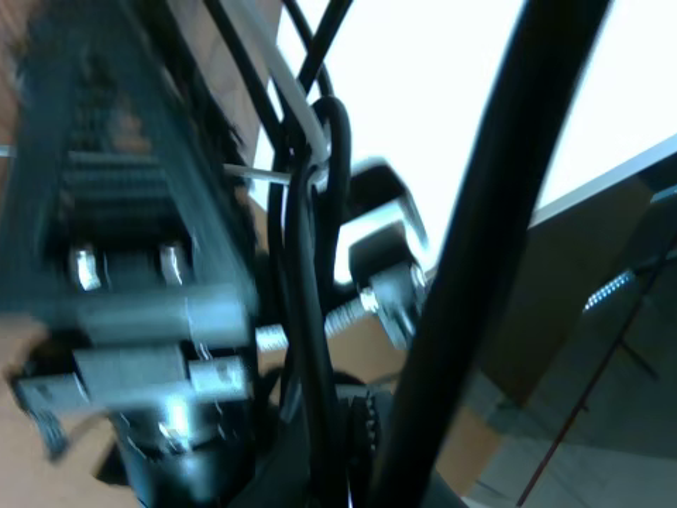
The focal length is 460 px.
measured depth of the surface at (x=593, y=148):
37.6cm
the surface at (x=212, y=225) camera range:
11.5cm
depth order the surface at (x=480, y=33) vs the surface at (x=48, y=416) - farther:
the surface at (x=480, y=33)
